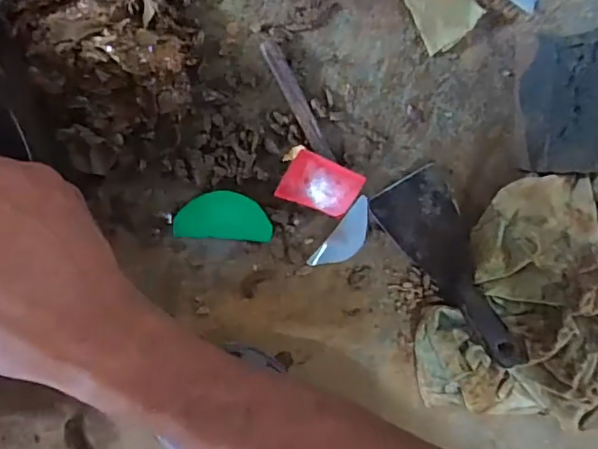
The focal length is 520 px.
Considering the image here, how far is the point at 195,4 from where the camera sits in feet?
1.39

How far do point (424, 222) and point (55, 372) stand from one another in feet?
1.11

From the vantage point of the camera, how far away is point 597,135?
441 mm

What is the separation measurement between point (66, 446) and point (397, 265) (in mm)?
330

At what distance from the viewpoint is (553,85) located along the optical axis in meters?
0.43

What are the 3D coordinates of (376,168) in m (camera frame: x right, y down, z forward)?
(0.070, -0.052, 0.473)

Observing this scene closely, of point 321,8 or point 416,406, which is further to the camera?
point 416,406

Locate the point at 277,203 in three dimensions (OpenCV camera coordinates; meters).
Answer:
(-0.020, -0.019, 0.460)

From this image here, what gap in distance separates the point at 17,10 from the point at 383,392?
0.46 metres

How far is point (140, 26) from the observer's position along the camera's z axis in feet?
1.32

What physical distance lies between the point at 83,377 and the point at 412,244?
0.32 metres

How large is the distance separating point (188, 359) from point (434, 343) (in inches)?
12.11

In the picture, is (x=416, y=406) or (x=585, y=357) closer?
(x=585, y=357)

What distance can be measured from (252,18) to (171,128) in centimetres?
11.7

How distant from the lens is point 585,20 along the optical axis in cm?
48.8

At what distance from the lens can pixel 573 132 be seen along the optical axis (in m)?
0.44

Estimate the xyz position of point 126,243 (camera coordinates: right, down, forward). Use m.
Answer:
(-0.146, 0.015, 0.439)

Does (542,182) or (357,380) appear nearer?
(542,182)

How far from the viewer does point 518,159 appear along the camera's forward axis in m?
0.48

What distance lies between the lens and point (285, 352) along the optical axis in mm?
483

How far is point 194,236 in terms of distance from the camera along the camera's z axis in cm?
45.0
